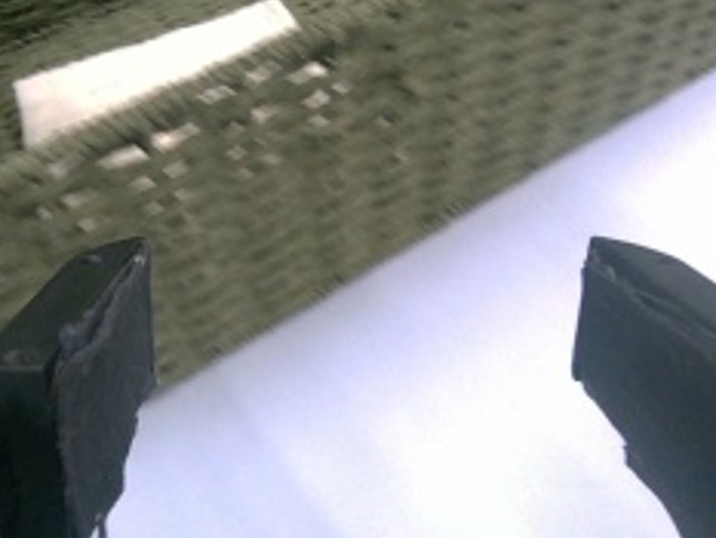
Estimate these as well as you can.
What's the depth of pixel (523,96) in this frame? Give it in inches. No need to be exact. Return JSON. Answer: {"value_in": 10}
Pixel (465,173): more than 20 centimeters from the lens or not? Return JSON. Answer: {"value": true}
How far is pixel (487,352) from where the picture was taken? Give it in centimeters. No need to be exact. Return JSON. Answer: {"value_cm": 25}
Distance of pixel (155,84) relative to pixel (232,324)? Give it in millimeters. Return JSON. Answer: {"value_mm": 137}
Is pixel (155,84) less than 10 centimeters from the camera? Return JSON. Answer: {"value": false}
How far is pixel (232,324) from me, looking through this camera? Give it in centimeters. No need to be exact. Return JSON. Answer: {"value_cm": 24}
